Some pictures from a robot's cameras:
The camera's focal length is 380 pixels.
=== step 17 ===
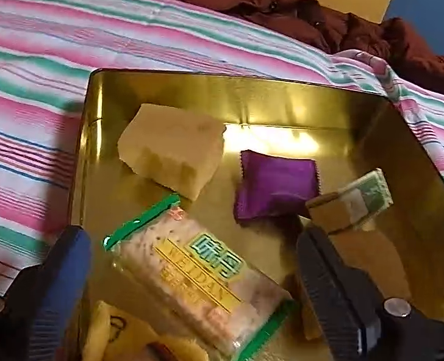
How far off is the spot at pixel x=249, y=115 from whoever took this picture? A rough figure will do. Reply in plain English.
327 mm.
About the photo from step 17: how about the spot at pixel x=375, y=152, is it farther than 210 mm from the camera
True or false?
True.
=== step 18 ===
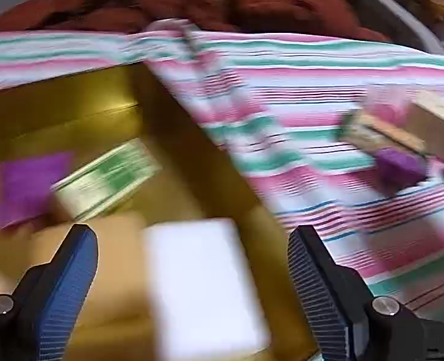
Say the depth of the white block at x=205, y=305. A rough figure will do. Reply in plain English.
About 209 mm from the camera.
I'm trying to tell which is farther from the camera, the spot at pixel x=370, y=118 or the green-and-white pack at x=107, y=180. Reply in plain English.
The more distant is the spot at pixel x=370, y=118.
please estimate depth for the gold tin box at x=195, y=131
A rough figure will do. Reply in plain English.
Around 280 mm.
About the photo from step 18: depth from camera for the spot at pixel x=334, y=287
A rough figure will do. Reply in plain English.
That's 89 mm.
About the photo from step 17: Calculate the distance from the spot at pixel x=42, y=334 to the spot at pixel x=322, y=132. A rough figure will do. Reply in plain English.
Approximately 321 mm.
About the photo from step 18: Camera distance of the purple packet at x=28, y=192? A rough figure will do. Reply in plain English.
It's 242 mm away.
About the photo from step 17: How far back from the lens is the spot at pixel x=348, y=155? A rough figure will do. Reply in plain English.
Maybe 351 mm.
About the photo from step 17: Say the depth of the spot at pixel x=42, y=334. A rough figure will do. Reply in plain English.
Somewhere near 78 mm.
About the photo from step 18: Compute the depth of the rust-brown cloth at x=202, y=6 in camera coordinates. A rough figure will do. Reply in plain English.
About 766 mm from the camera.
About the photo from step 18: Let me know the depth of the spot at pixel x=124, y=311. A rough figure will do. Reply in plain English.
It's about 211 mm away.
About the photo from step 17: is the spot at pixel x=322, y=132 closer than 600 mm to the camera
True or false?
True.
